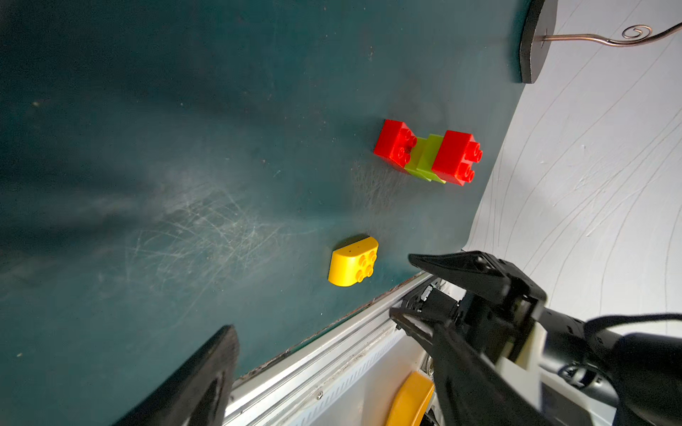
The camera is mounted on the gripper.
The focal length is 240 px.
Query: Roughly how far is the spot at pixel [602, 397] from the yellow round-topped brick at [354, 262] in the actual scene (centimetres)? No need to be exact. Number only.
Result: 21
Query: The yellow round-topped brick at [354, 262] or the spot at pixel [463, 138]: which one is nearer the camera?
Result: spot at pixel [463, 138]
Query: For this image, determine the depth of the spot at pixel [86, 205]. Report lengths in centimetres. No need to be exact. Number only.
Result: 9
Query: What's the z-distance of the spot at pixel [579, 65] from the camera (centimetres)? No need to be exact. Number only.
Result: 55
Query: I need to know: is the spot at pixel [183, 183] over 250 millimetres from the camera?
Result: No.
